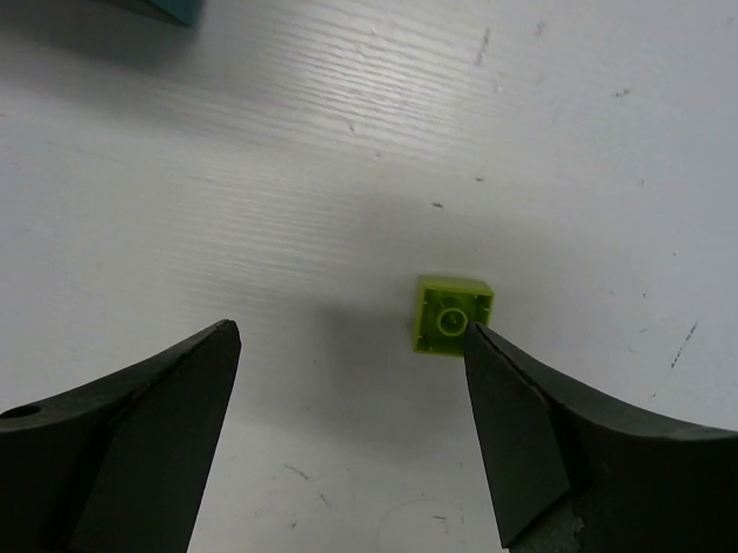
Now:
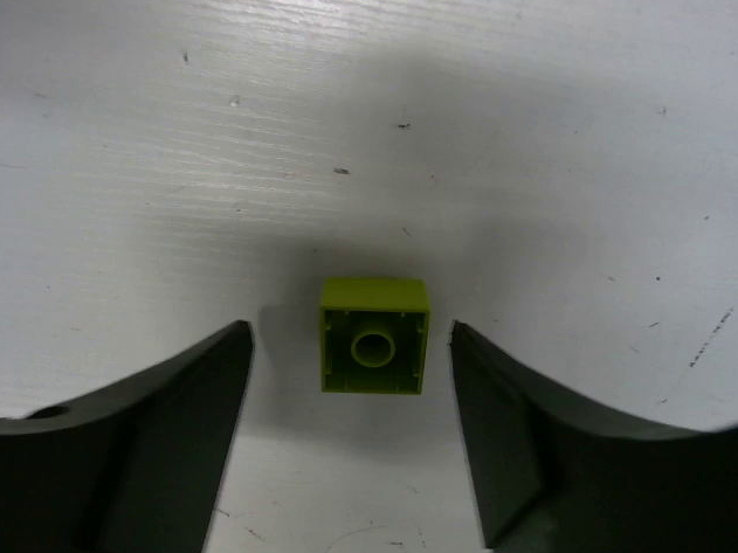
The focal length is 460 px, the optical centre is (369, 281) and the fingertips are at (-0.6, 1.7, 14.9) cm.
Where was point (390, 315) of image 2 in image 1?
[466, 297]
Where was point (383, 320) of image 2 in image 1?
[460, 301]
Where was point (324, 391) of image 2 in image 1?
[416, 350]
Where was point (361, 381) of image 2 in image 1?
[441, 346]
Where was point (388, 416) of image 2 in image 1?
[437, 404]
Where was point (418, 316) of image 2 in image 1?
[485, 298]
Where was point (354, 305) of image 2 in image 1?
[445, 287]
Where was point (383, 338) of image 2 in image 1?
[460, 314]
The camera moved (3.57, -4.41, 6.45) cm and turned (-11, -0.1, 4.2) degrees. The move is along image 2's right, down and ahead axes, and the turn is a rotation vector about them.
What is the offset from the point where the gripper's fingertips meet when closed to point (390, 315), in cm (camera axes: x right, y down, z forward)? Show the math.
Same point in image 1: (466, 297)
Lens distortion: small
Corrected for the turn = (466, 297) rotated by (11, 0.1, -4.2) degrees = (466, 201)
Disparity in y = 201 - 315 = -114 px
Pixels from centre = 201 - 281 = -80 px
Depth = (focal length * move down - pixels from centre * move ahead) / disparity = (460 * (-4.41) - (-80) * 6.45) / (-114) = (-2028.6 - (-516)) / (-114) = -1512.6 / (-114) = 13.3 cm
Right of the camera = (x - centre x) * depth / focal length = (390 - 369) * 13.3 / 460 = 0.6 cm
Down from the camera = (y - centre y) * depth / focal length = (315 - 281) * 13.3 / 460 = 1.0 cm
Offset = (right, down, depth) - fingertips = (0.6, 1.0, 13.3) - (-0.6, 1.7, 14.9) = (1.2, -0.7, -1.6) cm
Is that point where the fingertips would close? maybe
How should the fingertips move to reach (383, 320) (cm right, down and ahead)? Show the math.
Same point in image 1: (460, 301)
Lens distortion: small
Corrected for the turn = (460, 301) rotated by (11, 0.1, -4.2) degrees = (460, 205)
Disparity in y = 205 - 320 = -115 px
Pixels from centre = 205 - 281 = -76 px
Depth = (focal length * move down - pixels from centre * move ahead) / disparity = (460 * (-4.41) - (-76) * 6.45) / (-115) = (-2028.6 - (-490.2)) / (-115) = -1538.4 / (-115) = 13.4 cm
Right of the camera = (x - centre x) * depth / focal length = (383 - 369) * 13.4 / 460 = 0.4 cm
Down from the camera = (y - centre y) * depth / focal length = (320 - 281) * 13.4 / 460 = 1.1 cm
Offset = (right, down, depth) - fingertips = (0.4, 1.1, 13.4) - (-0.6, 1.7, 14.9) = (1.0, -0.6, -1.5) cm
Is that point where the fingertips would close? maybe
